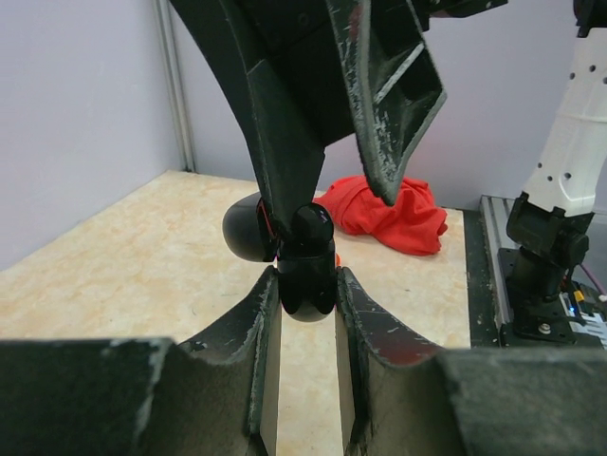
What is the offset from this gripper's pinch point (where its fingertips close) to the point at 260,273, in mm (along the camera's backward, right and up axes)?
(-433, -76, -51)

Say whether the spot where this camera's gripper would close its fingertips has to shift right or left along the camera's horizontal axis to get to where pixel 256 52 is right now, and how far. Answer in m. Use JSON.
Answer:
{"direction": "left", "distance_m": 0.022}

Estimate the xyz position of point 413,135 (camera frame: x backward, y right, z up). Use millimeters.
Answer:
(-138, 39, 35)

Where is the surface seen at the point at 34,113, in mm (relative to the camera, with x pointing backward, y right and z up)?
(-595, -445, 187)

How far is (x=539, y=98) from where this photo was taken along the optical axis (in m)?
0.68

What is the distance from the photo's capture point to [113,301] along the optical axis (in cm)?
52.5

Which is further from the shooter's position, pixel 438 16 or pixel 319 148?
pixel 438 16

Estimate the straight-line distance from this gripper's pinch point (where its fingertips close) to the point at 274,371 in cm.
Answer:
4.9

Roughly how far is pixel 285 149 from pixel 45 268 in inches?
24.19

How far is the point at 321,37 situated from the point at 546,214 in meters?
0.41

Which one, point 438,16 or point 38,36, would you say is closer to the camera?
point 438,16

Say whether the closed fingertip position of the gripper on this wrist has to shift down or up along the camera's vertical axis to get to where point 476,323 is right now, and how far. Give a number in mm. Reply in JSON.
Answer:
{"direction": "down", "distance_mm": 110}

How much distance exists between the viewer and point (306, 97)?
171 millimetres

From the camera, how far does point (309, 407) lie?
38.9cm

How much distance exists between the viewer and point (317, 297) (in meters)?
0.12

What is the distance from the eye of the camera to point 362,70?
0.384ft

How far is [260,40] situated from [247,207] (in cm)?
7.8

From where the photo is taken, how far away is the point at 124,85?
758 mm

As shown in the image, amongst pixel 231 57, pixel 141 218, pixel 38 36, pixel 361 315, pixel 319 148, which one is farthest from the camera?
pixel 141 218

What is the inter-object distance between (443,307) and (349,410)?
18.18 inches

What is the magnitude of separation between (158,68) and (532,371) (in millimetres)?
963

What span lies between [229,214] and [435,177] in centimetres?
75.5

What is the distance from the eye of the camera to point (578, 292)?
53.5 centimetres

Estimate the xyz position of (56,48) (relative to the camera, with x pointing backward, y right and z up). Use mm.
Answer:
(-611, -420, 299)

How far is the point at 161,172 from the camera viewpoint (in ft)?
3.00

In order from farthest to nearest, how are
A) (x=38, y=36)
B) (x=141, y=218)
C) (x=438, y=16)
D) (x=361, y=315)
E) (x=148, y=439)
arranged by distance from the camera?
(x=141, y=218)
(x=38, y=36)
(x=438, y=16)
(x=361, y=315)
(x=148, y=439)

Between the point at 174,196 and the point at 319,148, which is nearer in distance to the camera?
the point at 319,148
